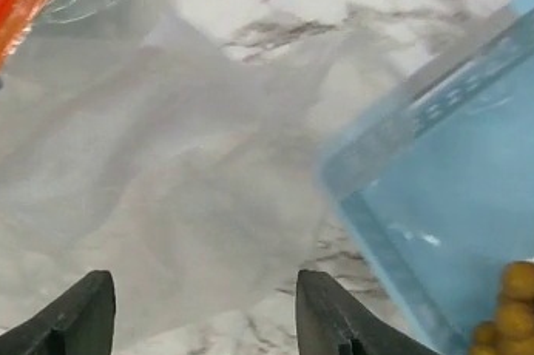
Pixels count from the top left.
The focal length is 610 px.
<question>In this picture, the bag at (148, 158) is left of the gripper or right?</question>
<answer>left</answer>
<question>how far left-right is the basket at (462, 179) relative to the hand
Measure in meters. Digits only. Use signs: + is right.</question>
<answer>0.164</answer>
<question>Please tell me the depth of the bag as seen from the camera. Measure in meters. Digits only.</question>
<answer>0.498</answer>
<question>fingertips to the basket, forward component along the approach axis only in meters? Digits only.</question>
<answer>0.191</answer>
